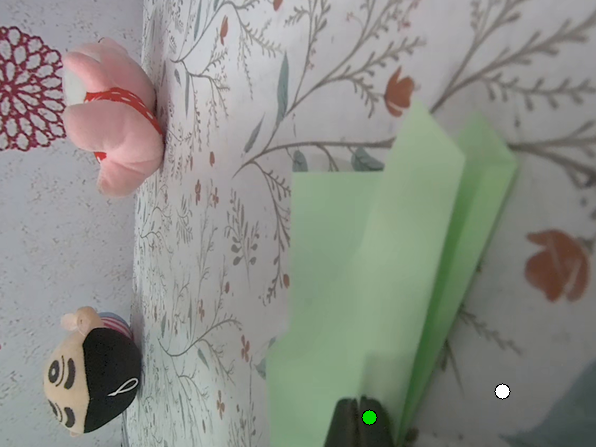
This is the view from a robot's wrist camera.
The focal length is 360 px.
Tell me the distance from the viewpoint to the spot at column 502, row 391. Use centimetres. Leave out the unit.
6.4
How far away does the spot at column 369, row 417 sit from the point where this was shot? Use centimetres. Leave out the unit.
8.2
